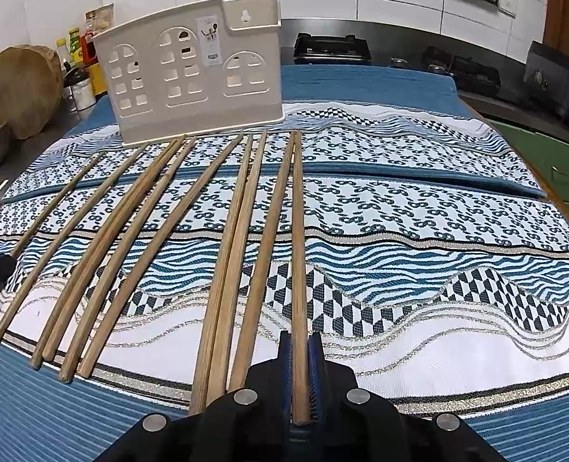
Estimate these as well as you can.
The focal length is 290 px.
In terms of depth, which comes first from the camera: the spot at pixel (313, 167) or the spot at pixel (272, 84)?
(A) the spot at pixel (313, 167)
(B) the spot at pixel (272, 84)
A
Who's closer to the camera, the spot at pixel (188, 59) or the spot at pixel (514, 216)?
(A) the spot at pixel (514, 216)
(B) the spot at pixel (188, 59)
A
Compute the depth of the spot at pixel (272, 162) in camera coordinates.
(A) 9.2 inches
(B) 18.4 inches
A
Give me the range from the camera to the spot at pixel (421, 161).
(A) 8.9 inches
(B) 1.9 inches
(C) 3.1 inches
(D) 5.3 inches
A
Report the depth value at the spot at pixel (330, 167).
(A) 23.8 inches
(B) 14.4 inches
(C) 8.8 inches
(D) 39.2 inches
C
